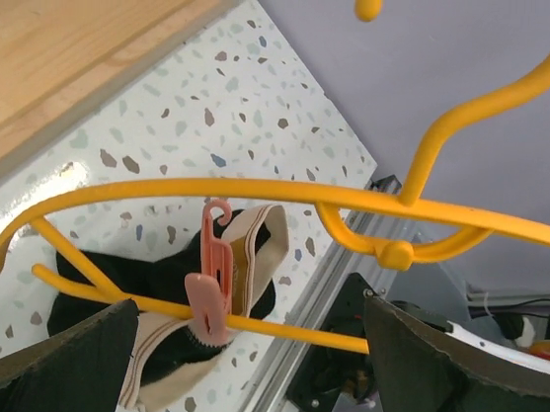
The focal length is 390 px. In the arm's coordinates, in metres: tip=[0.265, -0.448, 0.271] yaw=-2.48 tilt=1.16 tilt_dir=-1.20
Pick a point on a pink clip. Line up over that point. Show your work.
Pink clip: pixel (209, 288)
Going straight down, the gripper lands at: (210, 308)
Error right in the image ≈ -0.005 m
Error up in the image ≈ 0.008 m
Image right, in the arm's axes = (cos(yaw), sin(yaw)) = (cos(-2.48), sin(-2.48)) = (-0.789, -0.614)
Image up, in the arm's axes = (-sin(yaw), cos(yaw)) = (0.614, -0.789)
Move = error right × image right + error up × image up = -0.005 × (-0.789, -0.614) + 0.008 × (0.614, -0.789) = (0.009, -0.003) m
New position = tip + move = (0.265, -0.448) + (0.009, -0.003) = (0.274, -0.451) m
Distance to move = √(0.009² + (-0.003)²) = 0.009 m
Lined up before the move (within 0.02 m)? 0.009 < 0.02, so yes
